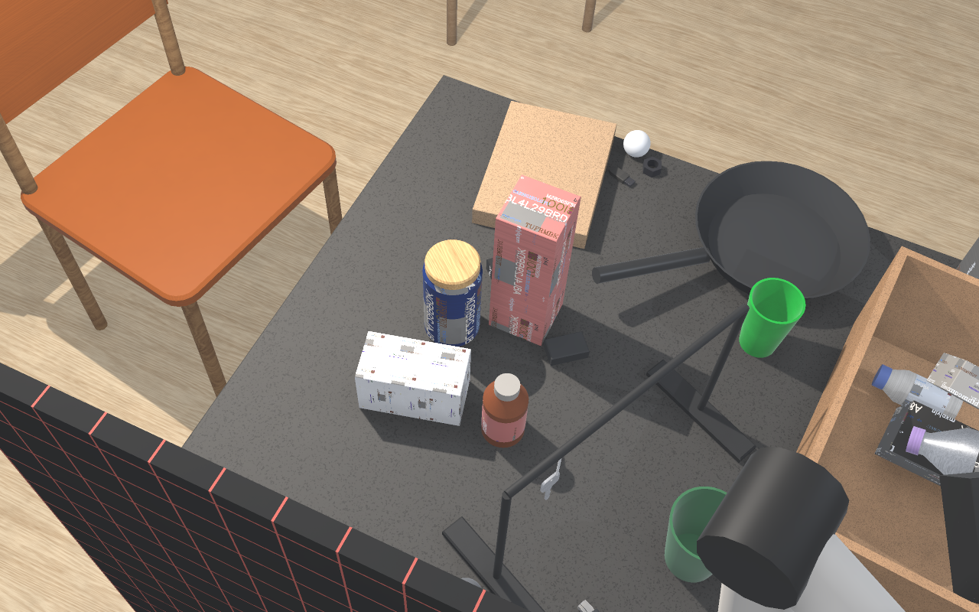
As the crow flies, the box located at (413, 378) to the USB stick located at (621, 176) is 1.6 ft.
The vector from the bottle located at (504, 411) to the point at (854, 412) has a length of 1.5 ft.
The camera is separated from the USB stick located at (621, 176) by 4.9 ft.
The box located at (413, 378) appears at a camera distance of 4.0 ft.
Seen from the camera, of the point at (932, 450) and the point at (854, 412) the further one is the point at (854, 412).
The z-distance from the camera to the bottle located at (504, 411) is 3.9 ft.
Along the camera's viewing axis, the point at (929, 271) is 4.0 ft out.
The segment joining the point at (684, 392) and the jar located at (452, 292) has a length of 1.1 ft.
